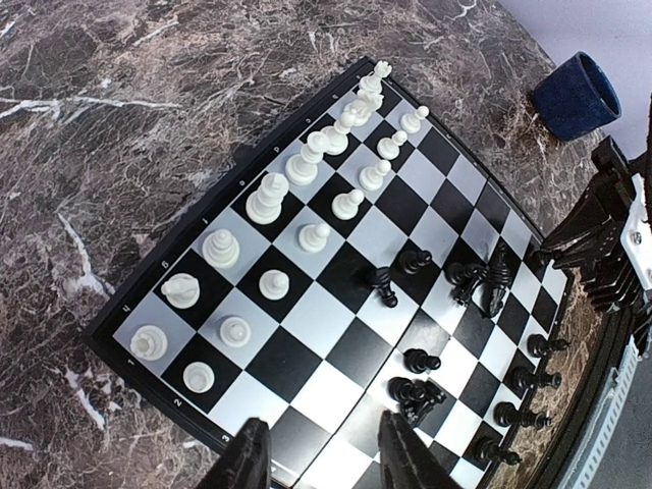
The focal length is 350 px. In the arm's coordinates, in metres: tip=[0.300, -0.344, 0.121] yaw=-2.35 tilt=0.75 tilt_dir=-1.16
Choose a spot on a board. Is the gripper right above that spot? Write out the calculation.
Board: pixel (327, 346)
Where the gripper would land: (269, 390)
Offset right in the picture ~ 0.033 m
Offset up in the picture ~ 0.024 m
Picture right, in the arm's axes = (cos(yaw), sin(yaw)) = (cos(-2.35), sin(-2.35)) = (-0.703, -0.711)
Picture up, in the arm's axes = (-sin(yaw), cos(yaw)) = (0.711, -0.703)
Move = offset right * picture right + offset up * picture up = 0.033 * (-0.703, -0.711) + 0.024 * (0.711, -0.703) = (-0.006, -0.040) m
Goal = tip + move = (0.300, -0.344) + (-0.006, -0.040) = (0.294, -0.384) m
Length of the move = sqrt((-0.006)**2 + (-0.040)**2) = 0.040 m
Lined up (within 0.02 m)? 0.040 >= 0.02, so no
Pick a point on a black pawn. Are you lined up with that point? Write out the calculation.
Black pawn: pixel (420, 362)
Where the gripper would land: (269, 390)
Offset right in the picture ~ 0.088 m
Offset up in the picture ~ 0.012 m
Picture right, in the arm's axes = (cos(yaw), sin(yaw)) = (cos(-2.35), sin(-2.35)) = (-0.703, -0.711)
Picture up, in the arm's axes = (-sin(yaw), cos(yaw)) = (0.711, -0.703)
Move = offset right * picture right + offset up * picture up = 0.088 * (-0.703, -0.711) + 0.012 * (0.711, -0.703) = (-0.053, -0.071) m
Goal = tip + move = (0.300, -0.344) + (-0.053, -0.071) = (0.247, -0.415) m
Length of the move = sqrt((-0.053)**2 + (-0.071)**2) = 0.089 m
Lined up (within 0.02 m)? 0.089 >= 0.02, so no
